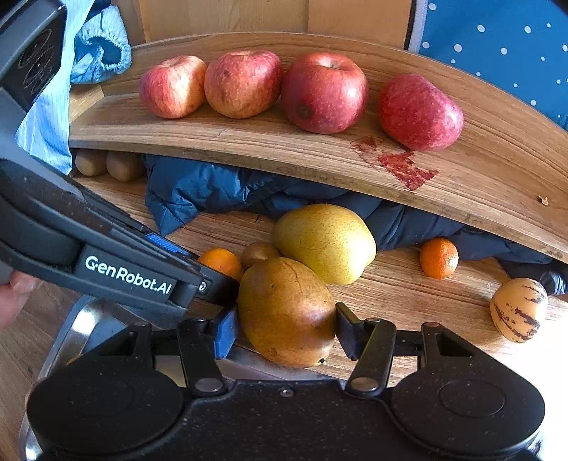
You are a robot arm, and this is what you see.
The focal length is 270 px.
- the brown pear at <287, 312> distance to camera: 12 centimeters
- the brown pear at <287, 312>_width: 5 centimeters
